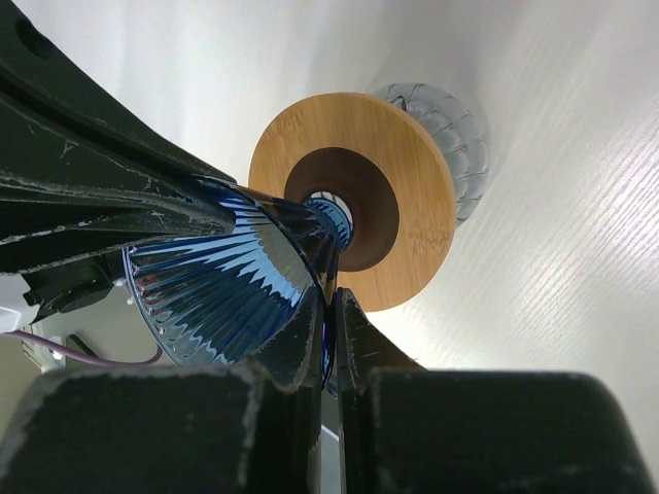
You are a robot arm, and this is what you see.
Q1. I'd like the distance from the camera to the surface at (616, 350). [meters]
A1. Looks like 0.272 meters.

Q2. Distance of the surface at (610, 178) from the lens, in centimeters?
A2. 23.9 centimeters from the camera.

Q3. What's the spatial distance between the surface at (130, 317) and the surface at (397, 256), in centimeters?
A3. It comes to 53.1 centimeters.

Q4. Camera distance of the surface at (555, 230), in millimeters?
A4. I'd estimate 265 millimeters.

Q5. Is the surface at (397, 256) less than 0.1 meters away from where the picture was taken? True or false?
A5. false

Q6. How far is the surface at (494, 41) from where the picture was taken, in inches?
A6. The surface at (494, 41) sits about 9.6 inches away.

